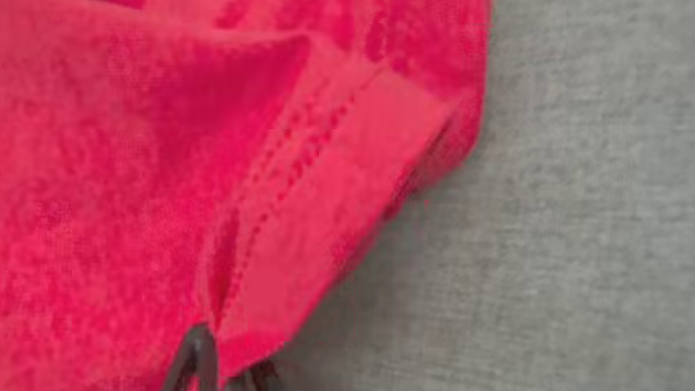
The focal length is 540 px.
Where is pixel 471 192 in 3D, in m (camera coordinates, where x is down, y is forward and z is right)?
(0.000, 0.119, 0.024)

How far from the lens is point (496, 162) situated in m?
0.119

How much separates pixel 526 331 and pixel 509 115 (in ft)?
0.143

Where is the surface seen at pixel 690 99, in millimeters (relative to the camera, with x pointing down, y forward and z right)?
(-15, 110, 56)

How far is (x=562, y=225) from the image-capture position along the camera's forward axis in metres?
0.110

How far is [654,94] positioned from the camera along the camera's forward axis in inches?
4.45

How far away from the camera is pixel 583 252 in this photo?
10.7cm

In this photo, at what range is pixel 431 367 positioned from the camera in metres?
0.109

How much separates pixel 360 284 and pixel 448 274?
0.061 ft

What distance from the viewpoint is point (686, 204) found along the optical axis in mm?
103

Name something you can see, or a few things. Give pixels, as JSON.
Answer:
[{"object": "red garment", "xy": [36, 179]}]

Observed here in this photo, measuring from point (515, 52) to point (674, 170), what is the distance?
3.9 centimetres

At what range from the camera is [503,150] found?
120 millimetres

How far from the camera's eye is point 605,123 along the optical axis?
0.114m
